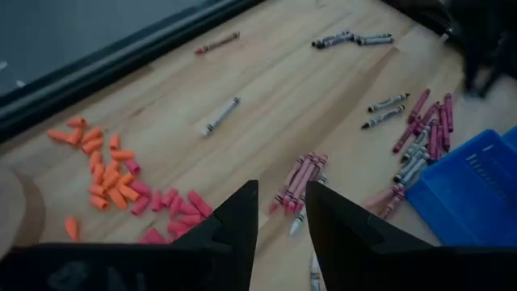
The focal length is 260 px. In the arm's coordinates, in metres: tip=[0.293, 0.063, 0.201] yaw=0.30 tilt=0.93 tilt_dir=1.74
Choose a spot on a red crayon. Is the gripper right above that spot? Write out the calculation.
Red crayon: pixel (409, 129)
Where the gripper would land: (239, 268)
Gap right in the picture: about 0.254 m
Gap up in the picture: about 0.197 m
Picture right, in the arm's axes = (cos(yaw), sin(yaw)) = (cos(0.30), sin(0.30)) = (0.955, 0.296)
Picture up, in the arm's axes = (-sin(yaw), cos(yaw)) = (-0.296, 0.955)
Move = gap right * picture right + gap up * picture up = 0.254 * (0.955, 0.296) + 0.197 * (-0.296, 0.955) = (0.184, 0.263) m
Goal = tip + move = (0.293, 0.063) + (0.184, 0.263) = (0.477, 0.326) m
Distance to move = sqrt(0.184^2 + 0.263^2) = 0.321 m
Lined up (within 0.02 m)? 0.321 >= 0.02, so no
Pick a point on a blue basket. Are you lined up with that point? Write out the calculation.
Blue basket: pixel (462, 197)
Where the gripper would land: (239, 268)
Gap right in the picture: about 0.303 m
Gap up in the picture: about 0.092 m
Picture right, in the arm's axes = (cos(yaw), sin(yaw)) = (cos(0.30), sin(0.30)) = (0.955, 0.296)
Picture up, in the arm's axes = (-sin(yaw), cos(yaw)) = (-0.296, 0.955)
Move = gap right * picture right + gap up * picture up = 0.303 * (0.955, 0.296) + 0.092 * (-0.296, 0.955) = (0.262, 0.178) m
Goal = tip + move = (0.293, 0.063) + (0.262, 0.178) = (0.555, 0.241) m
Distance to move = sqrt(0.262^2 + 0.178^2) = 0.317 m
Lined up (within 0.02 m)? 0.317 >= 0.02, so no
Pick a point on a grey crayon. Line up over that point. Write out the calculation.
Grey crayon: pixel (211, 126)
Where the gripper would land: (239, 268)
Gap right in the picture: about -0.046 m
Gap up in the picture: about 0.176 m
Picture right, in the arm's axes = (cos(yaw), sin(yaw)) = (cos(0.30), sin(0.30)) = (0.955, 0.296)
Picture up, in the arm's axes = (-sin(yaw), cos(yaw)) = (-0.296, 0.955)
Move = gap right * picture right + gap up * picture up = -0.046 * (0.955, 0.296) + 0.176 * (-0.296, 0.955) = (-0.096, 0.154) m
Goal = tip + move = (0.293, 0.063) + (-0.096, 0.154) = (0.197, 0.217) m
Distance to move = sqrt((-0.096)^2 + 0.154^2) = 0.181 m
Lined up before moving (within 0.02 m)? 0.181 >= 0.02, so no
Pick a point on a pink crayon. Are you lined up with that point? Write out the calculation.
Pink crayon: pixel (424, 96)
Where the gripper would land: (239, 268)
Gap right in the picture: about 0.303 m
Gap up in the picture: about 0.269 m
Picture right, in the arm's axes = (cos(yaw), sin(yaw)) = (cos(0.30), sin(0.30)) = (0.955, 0.296)
Picture up, in the arm's axes = (-sin(yaw), cos(yaw)) = (-0.296, 0.955)
Move = gap right * picture right + gap up * picture up = 0.303 * (0.955, 0.296) + 0.269 * (-0.296, 0.955) = (0.210, 0.347) m
Goal = tip + move = (0.293, 0.063) + (0.210, 0.347) = (0.503, 0.410) m
Distance to move = sqrt(0.210^2 + 0.347^2) = 0.406 m
Lined up (within 0.02 m)? 0.406 >= 0.02, so no
